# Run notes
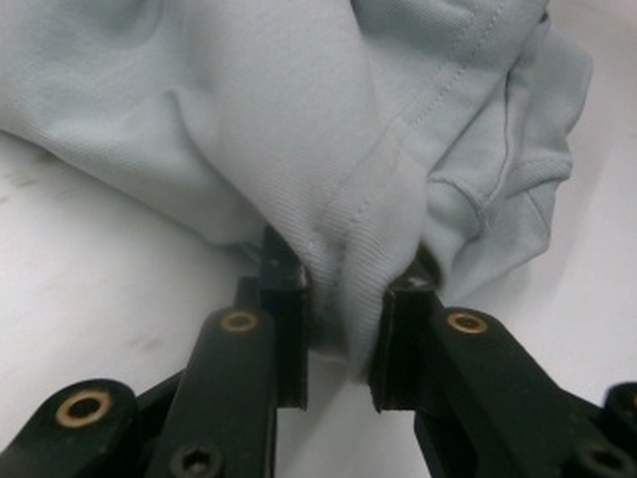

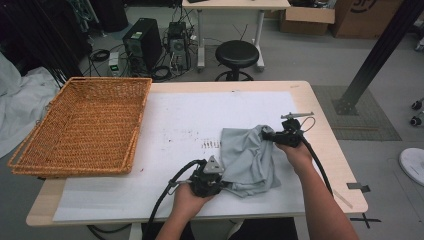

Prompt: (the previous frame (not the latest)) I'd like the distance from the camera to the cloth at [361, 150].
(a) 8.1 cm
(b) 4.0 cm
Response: a

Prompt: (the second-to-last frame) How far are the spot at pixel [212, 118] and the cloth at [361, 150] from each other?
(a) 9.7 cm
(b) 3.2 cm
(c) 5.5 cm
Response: b

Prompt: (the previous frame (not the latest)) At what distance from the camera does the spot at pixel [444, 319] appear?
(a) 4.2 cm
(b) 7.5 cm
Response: b

